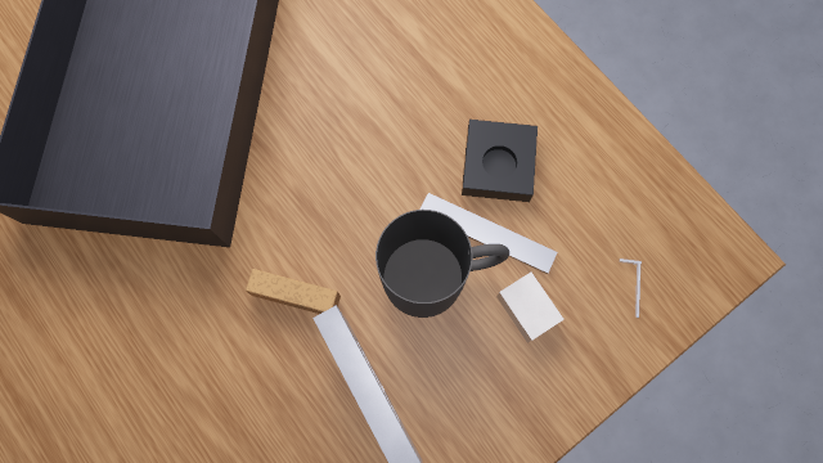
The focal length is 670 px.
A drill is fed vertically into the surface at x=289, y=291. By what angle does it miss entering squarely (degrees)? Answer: 0 deg
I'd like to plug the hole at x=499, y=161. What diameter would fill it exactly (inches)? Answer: 1.3 inches
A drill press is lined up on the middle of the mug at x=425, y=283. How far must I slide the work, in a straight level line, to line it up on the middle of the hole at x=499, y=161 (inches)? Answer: 5.1 inches
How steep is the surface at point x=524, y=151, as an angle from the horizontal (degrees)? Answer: 0 deg
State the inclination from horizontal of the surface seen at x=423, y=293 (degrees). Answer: 0 deg
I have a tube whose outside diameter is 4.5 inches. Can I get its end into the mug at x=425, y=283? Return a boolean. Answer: False
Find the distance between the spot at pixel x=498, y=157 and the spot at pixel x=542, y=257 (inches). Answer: 4.1 inches
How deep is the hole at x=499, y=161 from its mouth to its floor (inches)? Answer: 0.4 inches
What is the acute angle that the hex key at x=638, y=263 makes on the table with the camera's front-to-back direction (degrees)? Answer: 8 deg
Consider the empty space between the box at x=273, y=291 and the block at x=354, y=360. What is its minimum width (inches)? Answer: 0.3 inches
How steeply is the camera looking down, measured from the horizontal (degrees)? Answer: 75 deg
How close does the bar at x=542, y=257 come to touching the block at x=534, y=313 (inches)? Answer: 0.4 inches
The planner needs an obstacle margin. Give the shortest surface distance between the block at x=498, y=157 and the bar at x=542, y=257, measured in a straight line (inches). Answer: 0.5 inches
